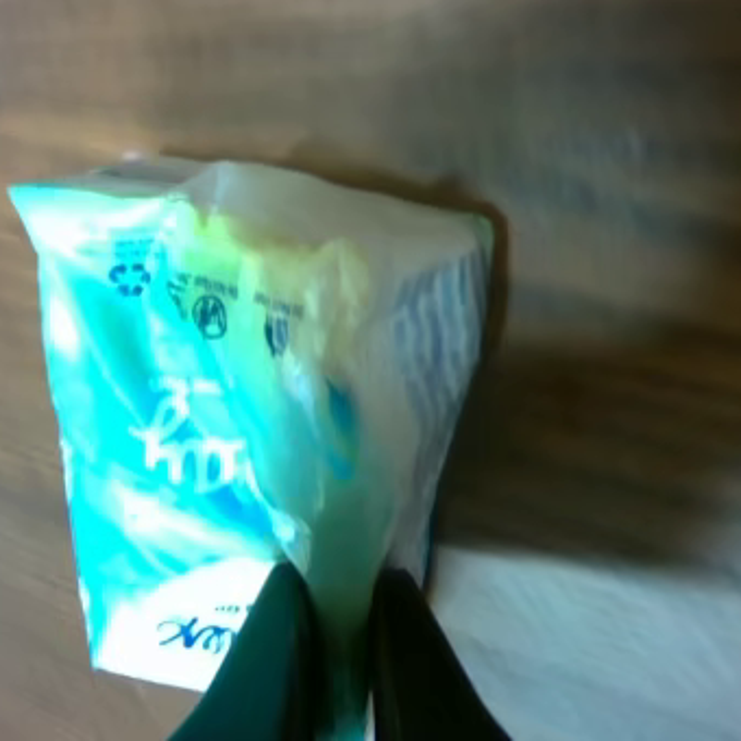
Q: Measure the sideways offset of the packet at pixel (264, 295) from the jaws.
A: Left 1.0 cm.
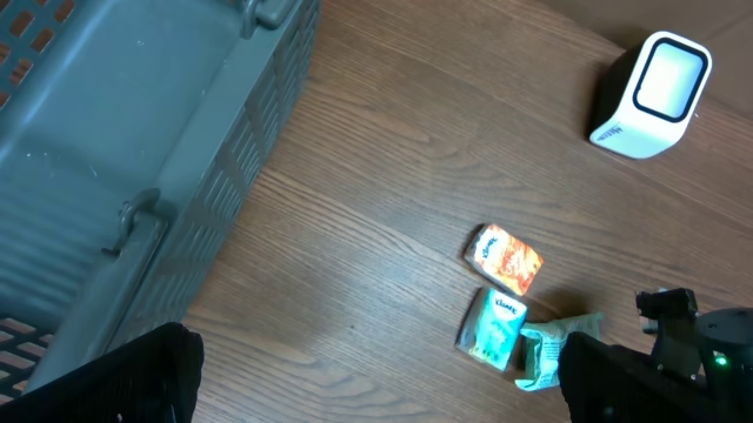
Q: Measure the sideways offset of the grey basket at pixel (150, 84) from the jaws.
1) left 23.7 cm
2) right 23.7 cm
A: 1
